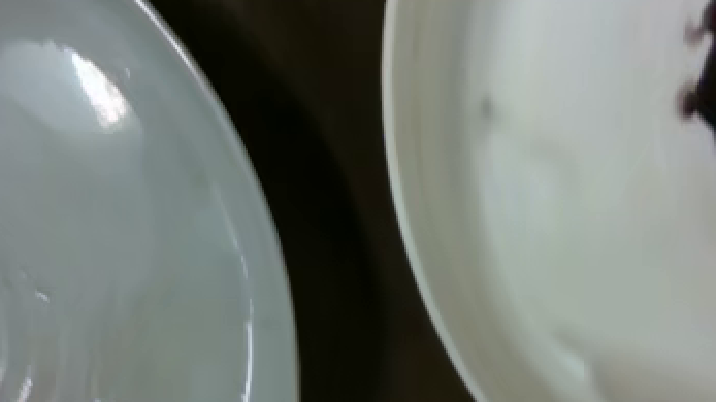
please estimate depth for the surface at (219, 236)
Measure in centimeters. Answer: 13.1 cm.
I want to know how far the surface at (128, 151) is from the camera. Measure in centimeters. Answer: That's 13.3 cm.
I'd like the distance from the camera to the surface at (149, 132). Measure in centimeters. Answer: The camera is 13.1 cm from the surface at (149, 132).
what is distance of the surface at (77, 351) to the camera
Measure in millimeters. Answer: That's 140 mm.
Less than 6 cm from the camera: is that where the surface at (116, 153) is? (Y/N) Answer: N
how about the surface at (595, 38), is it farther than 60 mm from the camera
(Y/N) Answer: Y
